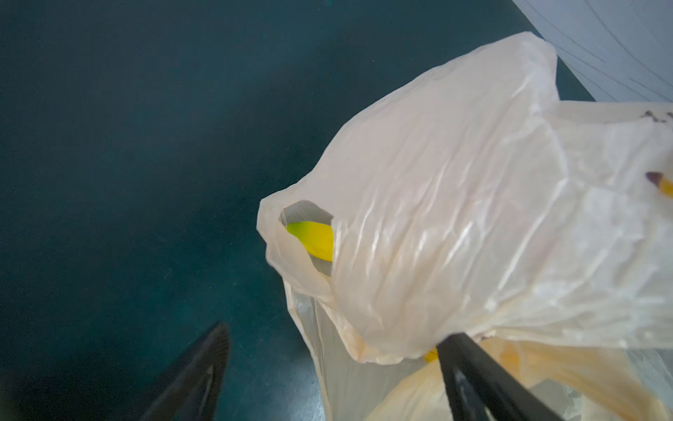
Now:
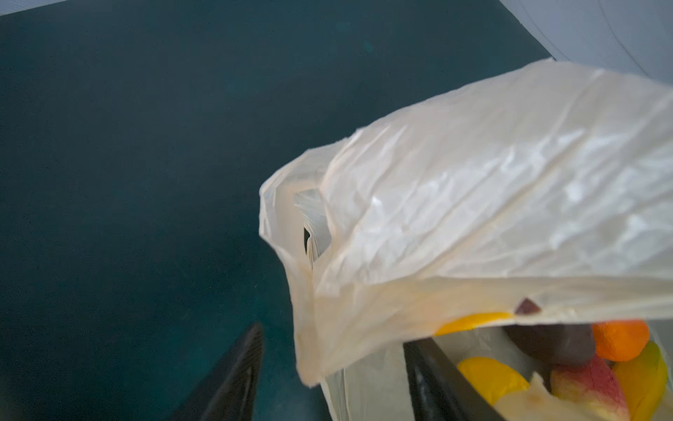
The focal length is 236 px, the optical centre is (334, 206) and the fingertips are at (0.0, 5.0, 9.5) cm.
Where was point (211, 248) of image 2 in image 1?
[185, 213]
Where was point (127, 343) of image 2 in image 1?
[117, 300]
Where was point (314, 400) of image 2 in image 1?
[292, 333]
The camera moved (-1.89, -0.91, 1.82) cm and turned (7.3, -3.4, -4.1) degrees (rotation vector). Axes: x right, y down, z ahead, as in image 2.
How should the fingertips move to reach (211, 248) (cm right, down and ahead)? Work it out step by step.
Same point in image 1: (185, 213)
Lens distortion: small, but non-square pixels can throw off triangulation
Depth by eye ≈ 19.4 cm
Right of the camera ≈ -10.1 cm
Down from the camera ≈ 3.3 cm
Offset = (right, down, depth) − fingertips = (-10.1, 3.3, 19.4) − (0.0, 5.0, 9.5) = (-10.1, -1.7, 9.9) cm
Would the fingertips close on that exact spot? no
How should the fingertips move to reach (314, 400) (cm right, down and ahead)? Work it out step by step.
Same point in image 1: (292, 333)
Lens distortion: small
Without the rotation = (292, 333) rotated by (-7.3, 3.4, 4.1) degrees = (293, 370)
Parallax in y = 370 − 400 = -30 px
Pixels from centre = 370 − 206 = 164 px
Depth = (focal length × move down − pixels from centre × move ahead) ÷ parallax = (236 × (-0.91) − 164 × 1.82) ÷ (-30) = (-214.76 − 298.48) ÷ (-30) = -513.24 ÷ (-30) = 17.1 cm
Right of the camera ≈ -1.4 cm
Down from the camera ≈ 13.2 cm
Offset = (right, down, depth) − fingertips = (-1.4, 13.2, 17.1) − (0.0, 5.0, 9.5) = (-1.4, 8.2, 7.6) cm
Would the fingertips close on that exact spot? no
